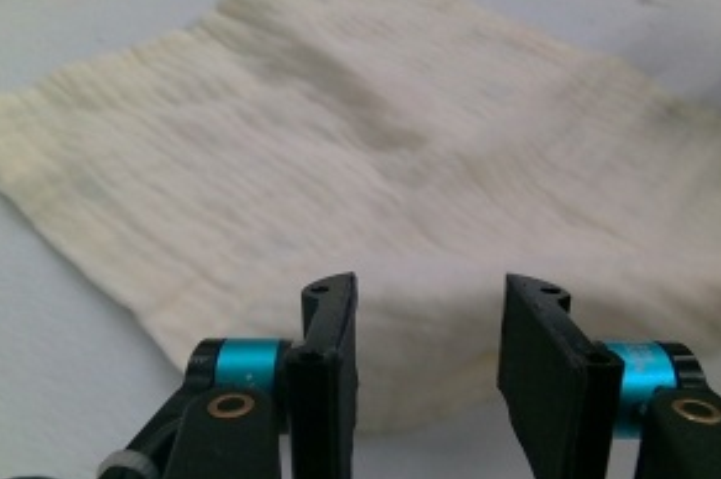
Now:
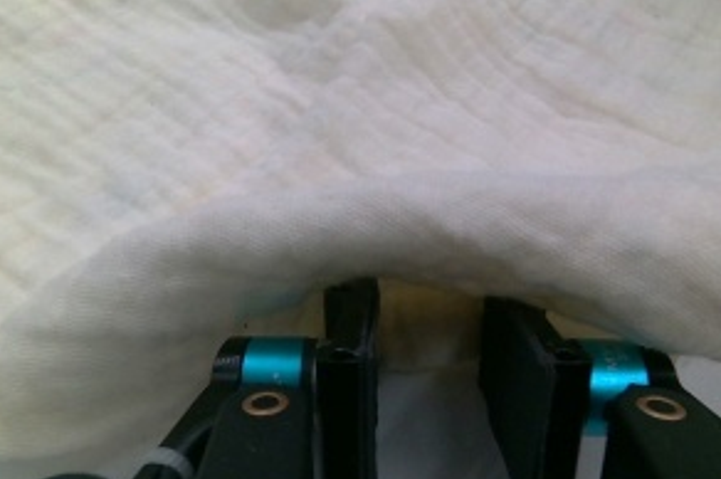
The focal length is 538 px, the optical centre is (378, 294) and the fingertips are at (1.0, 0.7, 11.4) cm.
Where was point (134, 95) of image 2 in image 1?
[287, 183]
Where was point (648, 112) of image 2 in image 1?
[626, 228]
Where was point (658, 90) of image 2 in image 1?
[633, 214]
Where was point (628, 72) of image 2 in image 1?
[614, 201]
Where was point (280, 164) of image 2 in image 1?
[386, 234]
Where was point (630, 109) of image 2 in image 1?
[615, 225]
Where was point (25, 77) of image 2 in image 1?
[217, 165]
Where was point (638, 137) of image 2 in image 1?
[619, 243]
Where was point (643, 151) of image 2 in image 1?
[622, 253]
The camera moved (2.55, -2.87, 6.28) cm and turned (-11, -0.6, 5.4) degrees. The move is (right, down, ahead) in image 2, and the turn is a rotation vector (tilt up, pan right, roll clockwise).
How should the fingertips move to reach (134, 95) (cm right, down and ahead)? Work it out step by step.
In image 1: (287, 183)
Lens distortion: small
Without the rotation = (287, 183) rotated by (11, 0.6, -5.4) degrees = (272, 80)
Parallax in x = 272 − 134 = 138 px
Pixels from centre = 272 − 378 = -106 px
Depth = (focal length × move right − pixels from centre × move ahead) / parallax = (538 × 2.55 − (-106) × 6.28) / 138 = (1371.9 − (-665.68)) / 138 = 2037.58 / 138 = 14.8 cm
Right of the camera = (x − centre x) × depth / focal length = (134 − 378) × 14.8 / 538 = -6.7 cm
Down from the camera = (y − centre y) × depth / focal length = (95 − 294) × 14.8 / 538 = -5.5 cm
Offset = (right, down, depth) − fingertips = (-6.7, -5.5, 14.8) − (1.0, 0.7, 11.4) = (-7.7, -6.2, 3.4) cm
Is that point where the fingertips would close? no
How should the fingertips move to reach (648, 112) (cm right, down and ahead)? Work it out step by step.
In image 1: (626, 228)
Lens distortion: small
Without the rotation = (626, 228) rotated by (11, 0.6, -5.4) degrees = (632, 94)
Parallax in y = 94 − 112 = -18 px
Pixels from centre = 94 − 294 = -200 px
Depth = (focal length × move down − pixels from centre × move ahead) / parallax = (538 × (-2.87) − (-200) × 6.28) / (-18) = (-1544.06 − (-1256)) / (-18) = -288.06 / (-18) = 16.0 cm
Right of the camera = (x − centre x) × depth / focal length = (648 − 378) × 16.0 / 538 = 8.0 cm
Down from the camera = (y − centre y) × depth / focal length = (112 − 294) × 16.0 / 538 = -5.4 cm
Offset = (right, down, depth) − fingertips = (8.0, -5.4, 16.0) − (1.0, 0.7, 11.4) = (7.0, -6.1, 4.6) cm
Is that point where the fingertips would close? no
